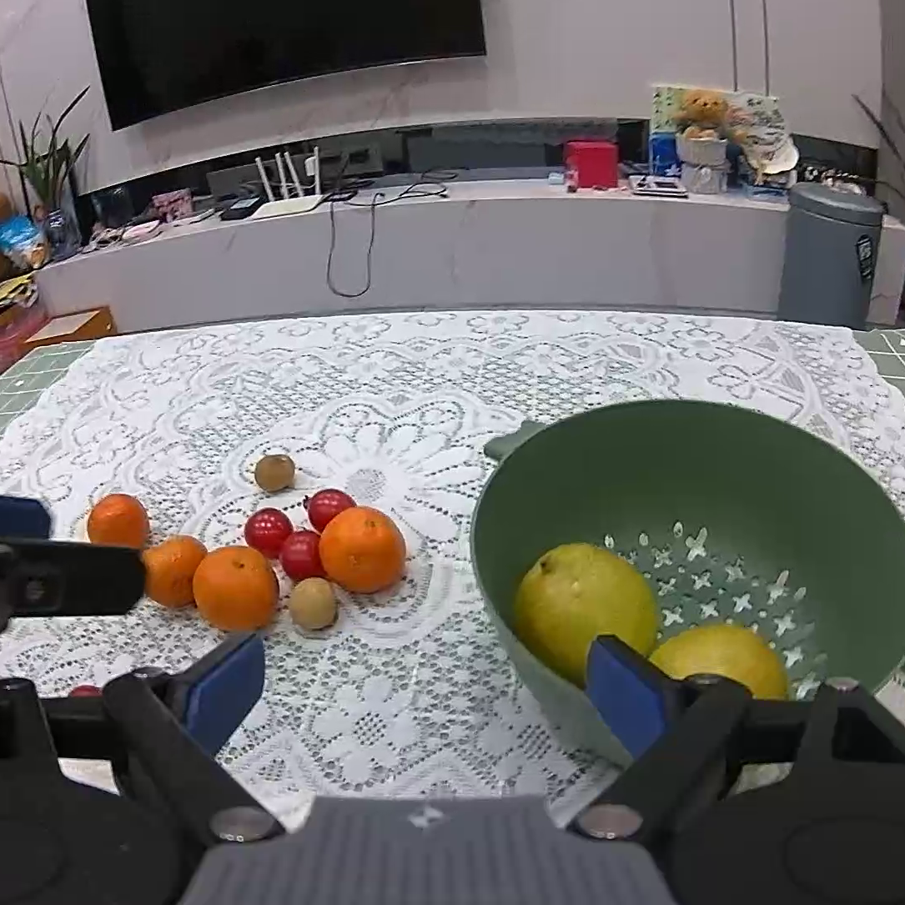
Query: Do you know how wide the kiwi is? Tell me briefly.
Result: Something like 2.7cm.
Query: Which is closer to where the photo was taken from, the larger pear or the kiwi? Tell me briefly.
Result: Looks like the larger pear.
Query: distance from camera to the biggest orange? Answer in a sentence.
Result: The camera is 32.3cm from the biggest orange.
Query: In three-dimensional space, how far apart are the biggest orange at pixel (x=363, y=550) and the larger pear at pixel (x=584, y=610)? Tell me briefly.
Result: Roughly 12.9cm.
